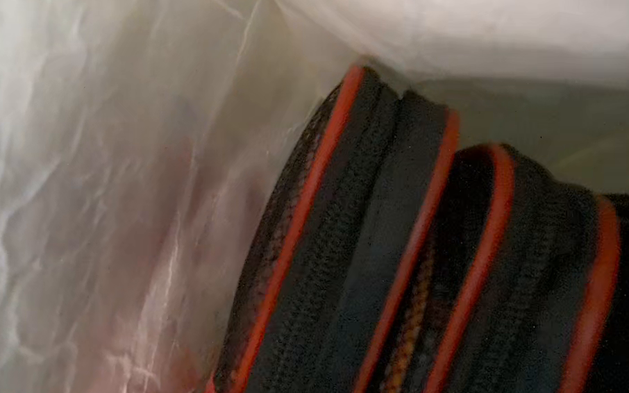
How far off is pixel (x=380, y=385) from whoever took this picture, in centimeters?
11.1
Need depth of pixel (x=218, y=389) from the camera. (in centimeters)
12.5
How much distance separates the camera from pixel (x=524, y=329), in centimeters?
10.7
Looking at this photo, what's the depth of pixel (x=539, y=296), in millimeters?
108
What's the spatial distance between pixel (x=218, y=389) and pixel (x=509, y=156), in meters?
0.089
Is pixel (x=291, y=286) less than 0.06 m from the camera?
No.
